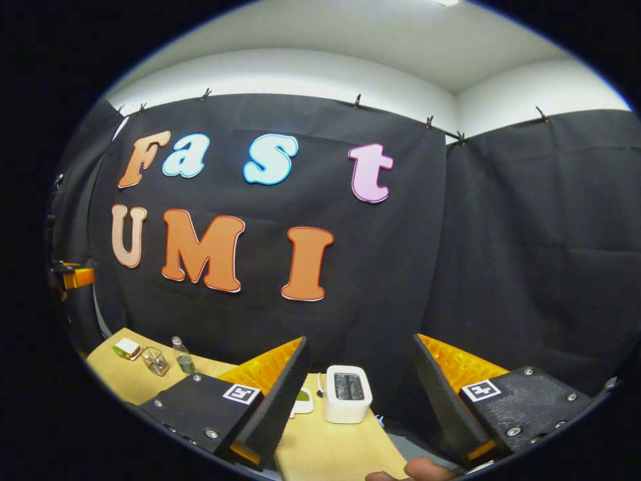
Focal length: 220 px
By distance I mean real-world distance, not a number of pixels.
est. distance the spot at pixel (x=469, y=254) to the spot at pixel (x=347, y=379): 0.735 m
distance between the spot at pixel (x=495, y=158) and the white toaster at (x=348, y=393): 1.165 m
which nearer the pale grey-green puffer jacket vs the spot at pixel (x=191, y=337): not visible
